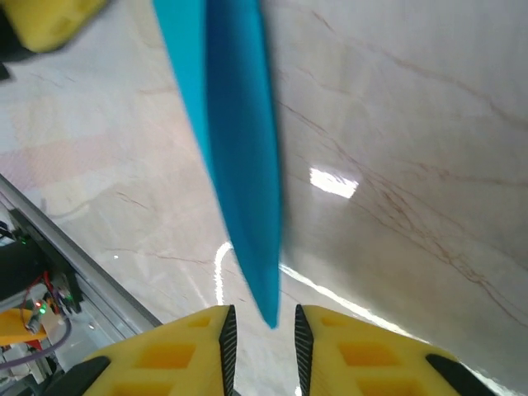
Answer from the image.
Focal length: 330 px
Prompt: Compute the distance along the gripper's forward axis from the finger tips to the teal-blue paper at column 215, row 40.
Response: Approx. 3.1 centimeters.

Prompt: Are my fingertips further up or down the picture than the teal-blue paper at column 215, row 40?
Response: In the picture, the fingertips appear further down.

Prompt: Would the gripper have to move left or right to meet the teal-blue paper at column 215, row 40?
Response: The answer is left.

